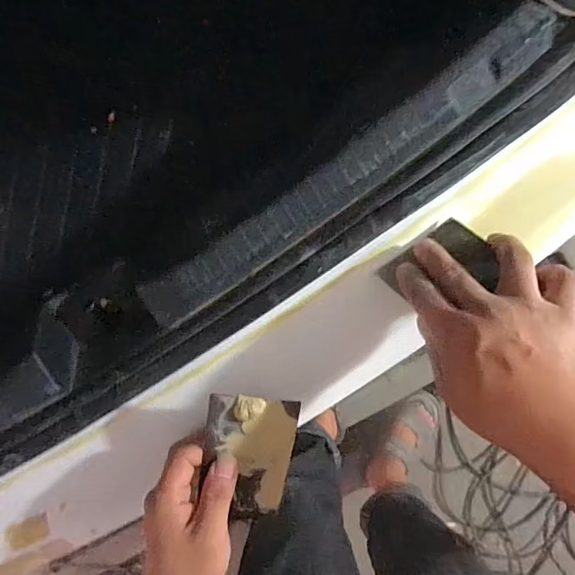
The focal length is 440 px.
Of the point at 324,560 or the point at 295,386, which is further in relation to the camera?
the point at 324,560

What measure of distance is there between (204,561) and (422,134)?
34.4 cm

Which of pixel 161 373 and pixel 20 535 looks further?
pixel 20 535

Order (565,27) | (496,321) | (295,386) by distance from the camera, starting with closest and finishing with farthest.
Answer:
(496,321)
(565,27)
(295,386)

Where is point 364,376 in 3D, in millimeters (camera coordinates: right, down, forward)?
(68, 80, 399)

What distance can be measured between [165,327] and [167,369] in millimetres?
34

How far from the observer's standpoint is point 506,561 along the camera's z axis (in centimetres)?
107.4

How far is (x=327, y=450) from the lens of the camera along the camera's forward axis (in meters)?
0.837

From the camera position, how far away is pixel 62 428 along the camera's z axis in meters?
0.366

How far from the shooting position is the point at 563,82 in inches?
12.63

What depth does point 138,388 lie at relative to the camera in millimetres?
354

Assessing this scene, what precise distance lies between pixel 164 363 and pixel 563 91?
1.171ft

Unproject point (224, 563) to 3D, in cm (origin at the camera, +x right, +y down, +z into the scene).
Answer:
(-4.8, 20.5, 32.7)

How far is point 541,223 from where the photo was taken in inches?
14.71

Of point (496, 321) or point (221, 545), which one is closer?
point (496, 321)

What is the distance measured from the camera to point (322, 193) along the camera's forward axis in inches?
12.94

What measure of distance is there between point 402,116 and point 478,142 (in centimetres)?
6.4

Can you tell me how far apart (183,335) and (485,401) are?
0.223 metres

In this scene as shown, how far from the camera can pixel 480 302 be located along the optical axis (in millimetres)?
276

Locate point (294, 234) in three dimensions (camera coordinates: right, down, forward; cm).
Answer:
(0.5, -4.0, 33.9)

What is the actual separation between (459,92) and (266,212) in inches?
6.23

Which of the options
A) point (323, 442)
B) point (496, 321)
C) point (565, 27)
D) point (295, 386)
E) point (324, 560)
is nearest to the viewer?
point (496, 321)

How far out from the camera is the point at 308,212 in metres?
0.333
